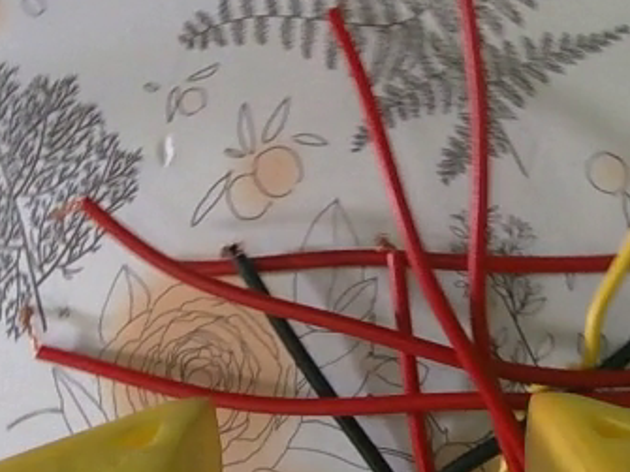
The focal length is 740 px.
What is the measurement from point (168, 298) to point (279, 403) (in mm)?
33

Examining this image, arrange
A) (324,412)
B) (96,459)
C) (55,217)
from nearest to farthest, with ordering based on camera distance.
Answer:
(96,459) → (324,412) → (55,217)

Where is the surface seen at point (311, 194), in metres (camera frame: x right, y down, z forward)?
(-0.001, -0.009, 0.151)

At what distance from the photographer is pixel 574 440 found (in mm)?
77

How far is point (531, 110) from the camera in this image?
0.145 meters

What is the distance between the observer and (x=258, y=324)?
0.151 meters

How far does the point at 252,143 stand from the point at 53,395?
65 mm

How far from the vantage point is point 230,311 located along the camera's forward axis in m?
0.152

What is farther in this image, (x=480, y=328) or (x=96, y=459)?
(x=480, y=328)

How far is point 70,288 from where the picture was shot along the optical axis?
0.158 metres

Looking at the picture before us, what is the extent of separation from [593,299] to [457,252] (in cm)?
2.7

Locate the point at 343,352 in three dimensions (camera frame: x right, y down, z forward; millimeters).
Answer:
(6, 23, 148)

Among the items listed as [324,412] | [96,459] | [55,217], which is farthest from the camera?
[55,217]

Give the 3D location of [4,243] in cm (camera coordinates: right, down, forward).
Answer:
(-6.6, 0.1, 16.2)

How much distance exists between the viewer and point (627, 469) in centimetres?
7.2

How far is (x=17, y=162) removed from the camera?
0.163 m

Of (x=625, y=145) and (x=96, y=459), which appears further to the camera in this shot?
(x=625, y=145)

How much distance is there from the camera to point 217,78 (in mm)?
157

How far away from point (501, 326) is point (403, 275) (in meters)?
0.021

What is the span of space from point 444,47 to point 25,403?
113 mm

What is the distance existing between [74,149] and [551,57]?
0.339 ft

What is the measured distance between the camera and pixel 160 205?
0.157m
